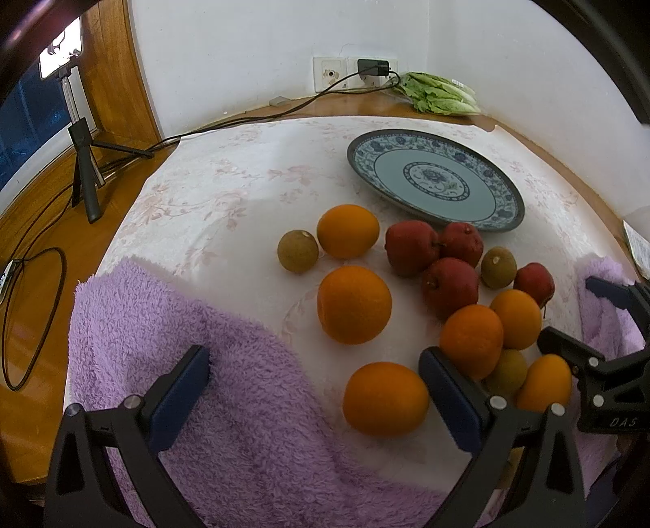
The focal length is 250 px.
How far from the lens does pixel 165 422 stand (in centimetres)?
6.1

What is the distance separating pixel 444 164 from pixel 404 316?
19.2 cm

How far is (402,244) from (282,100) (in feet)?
1.47

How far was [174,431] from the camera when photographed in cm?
6.5

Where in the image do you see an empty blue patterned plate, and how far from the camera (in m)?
(436, 178), 0.203 m

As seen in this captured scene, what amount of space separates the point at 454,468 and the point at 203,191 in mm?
274

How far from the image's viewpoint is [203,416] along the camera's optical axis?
0.08 metres

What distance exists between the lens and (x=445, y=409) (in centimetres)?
7.7

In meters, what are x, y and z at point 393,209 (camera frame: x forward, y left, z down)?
(0.178, -0.059, -0.051)

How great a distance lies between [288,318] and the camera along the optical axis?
0.422 ft

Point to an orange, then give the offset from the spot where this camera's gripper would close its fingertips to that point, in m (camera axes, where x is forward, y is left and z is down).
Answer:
(385,399), offset (-0.053, -0.025, 0.008)

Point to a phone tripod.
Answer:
[83,162]

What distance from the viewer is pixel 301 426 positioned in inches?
3.22

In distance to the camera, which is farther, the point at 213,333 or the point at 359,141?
the point at 359,141

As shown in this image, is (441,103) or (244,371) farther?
(441,103)

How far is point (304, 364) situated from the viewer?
11.3 cm

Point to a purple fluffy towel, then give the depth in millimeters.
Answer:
(183,345), 99 millimeters

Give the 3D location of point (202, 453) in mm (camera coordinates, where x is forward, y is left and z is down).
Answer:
(71, 44, 68)

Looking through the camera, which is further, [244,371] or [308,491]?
[244,371]

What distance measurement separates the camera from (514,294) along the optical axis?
0.10m

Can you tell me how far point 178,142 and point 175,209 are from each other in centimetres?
23.5
